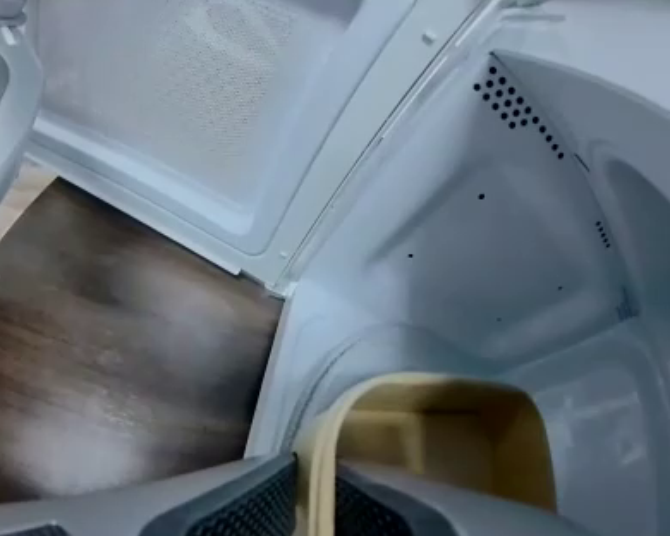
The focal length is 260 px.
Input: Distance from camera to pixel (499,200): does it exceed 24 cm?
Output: nope
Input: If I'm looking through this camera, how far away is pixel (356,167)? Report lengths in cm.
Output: I'd say 14.0 cm.
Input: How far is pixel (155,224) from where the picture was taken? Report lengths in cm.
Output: 19.5 cm from the camera.
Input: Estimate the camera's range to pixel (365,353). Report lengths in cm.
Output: That's 19.1 cm.
